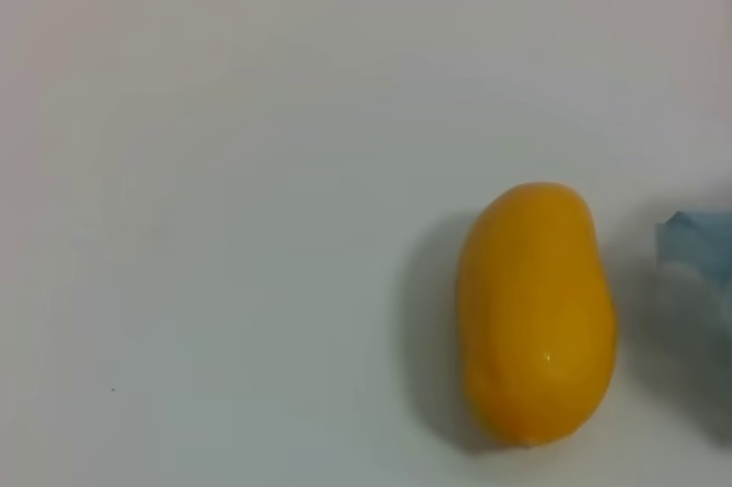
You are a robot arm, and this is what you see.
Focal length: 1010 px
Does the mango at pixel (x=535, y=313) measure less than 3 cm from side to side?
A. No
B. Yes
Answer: A
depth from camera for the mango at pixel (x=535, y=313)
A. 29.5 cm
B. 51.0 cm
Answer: A
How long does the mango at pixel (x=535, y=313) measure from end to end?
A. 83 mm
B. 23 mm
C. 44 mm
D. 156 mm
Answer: A
